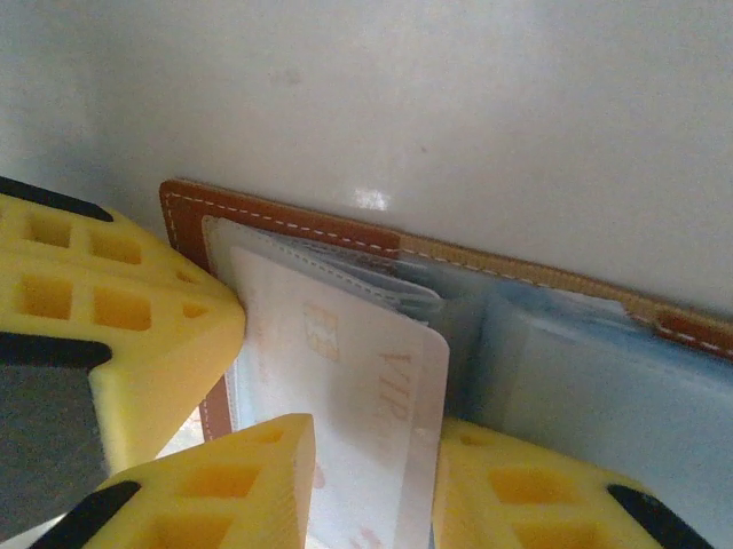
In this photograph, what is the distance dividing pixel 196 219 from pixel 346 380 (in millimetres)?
50

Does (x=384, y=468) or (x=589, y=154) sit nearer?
(x=589, y=154)

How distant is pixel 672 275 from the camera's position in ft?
0.22

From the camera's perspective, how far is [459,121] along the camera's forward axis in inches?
2.71

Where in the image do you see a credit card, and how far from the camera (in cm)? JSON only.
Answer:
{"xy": [349, 355], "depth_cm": 8.4}

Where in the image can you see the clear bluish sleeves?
(584,378)

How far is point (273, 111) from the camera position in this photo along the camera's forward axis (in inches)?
3.23

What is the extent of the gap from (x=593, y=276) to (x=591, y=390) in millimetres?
18

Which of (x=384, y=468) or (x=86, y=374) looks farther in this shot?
(x=384, y=468)

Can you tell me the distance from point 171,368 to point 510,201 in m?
0.07

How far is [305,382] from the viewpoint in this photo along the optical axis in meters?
0.10

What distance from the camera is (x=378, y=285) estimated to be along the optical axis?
0.08 metres

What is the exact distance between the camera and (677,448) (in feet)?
0.23

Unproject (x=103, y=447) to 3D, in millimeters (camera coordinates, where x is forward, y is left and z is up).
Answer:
(77, 45, -30)

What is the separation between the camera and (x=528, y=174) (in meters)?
0.07

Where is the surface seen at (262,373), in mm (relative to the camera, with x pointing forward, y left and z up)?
(107, 24, -24)

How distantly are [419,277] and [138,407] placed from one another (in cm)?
5.4

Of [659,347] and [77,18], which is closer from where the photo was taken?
[659,347]

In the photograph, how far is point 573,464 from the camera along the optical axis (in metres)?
0.07
